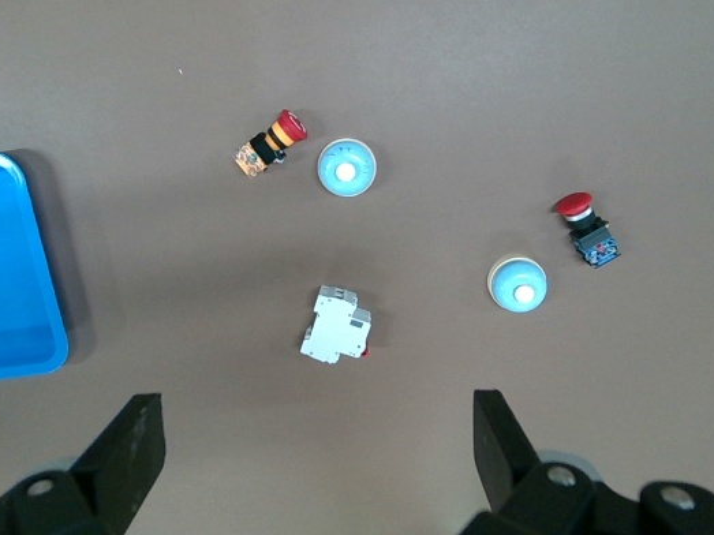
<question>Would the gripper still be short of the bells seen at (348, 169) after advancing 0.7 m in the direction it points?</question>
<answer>no</answer>
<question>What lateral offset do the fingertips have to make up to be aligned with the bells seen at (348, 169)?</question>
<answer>0.011 m right</answer>
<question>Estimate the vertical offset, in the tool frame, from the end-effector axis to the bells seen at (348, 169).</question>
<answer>0.055 m up</answer>
